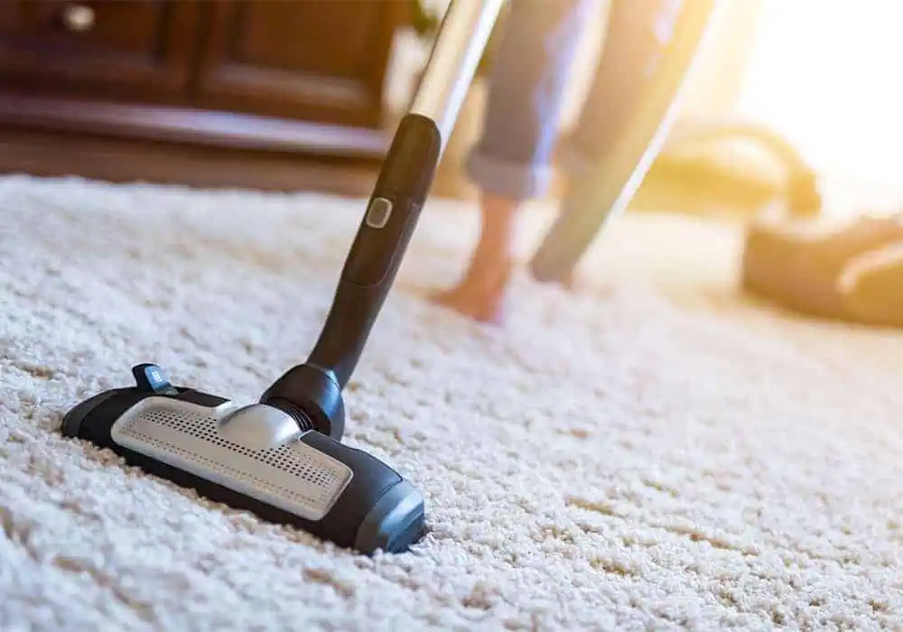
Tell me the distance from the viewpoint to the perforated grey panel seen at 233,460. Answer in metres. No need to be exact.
Depth: 1.05 m.
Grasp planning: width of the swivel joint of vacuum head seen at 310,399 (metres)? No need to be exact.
Close to 0.06 m.
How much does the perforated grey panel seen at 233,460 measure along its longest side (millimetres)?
It measures roughly 155 mm.
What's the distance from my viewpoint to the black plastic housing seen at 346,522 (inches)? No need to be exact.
Looks like 40 in.
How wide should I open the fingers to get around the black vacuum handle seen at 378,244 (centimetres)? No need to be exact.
That'd be about 4 cm.
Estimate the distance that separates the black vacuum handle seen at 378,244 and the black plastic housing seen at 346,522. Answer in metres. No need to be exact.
I'd say 0.23 m.
